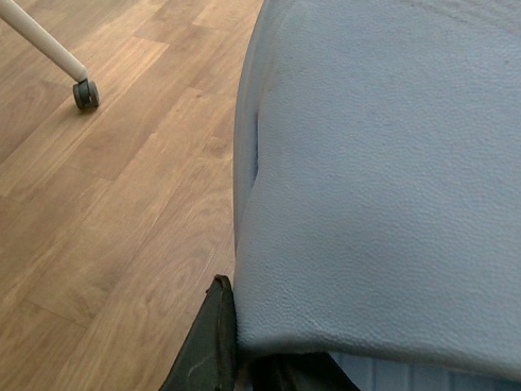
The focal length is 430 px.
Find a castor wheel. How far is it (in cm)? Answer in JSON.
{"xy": [85, 91], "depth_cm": 83.5}
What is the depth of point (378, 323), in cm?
6.3
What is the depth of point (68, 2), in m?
1.15
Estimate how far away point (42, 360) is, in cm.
53.9
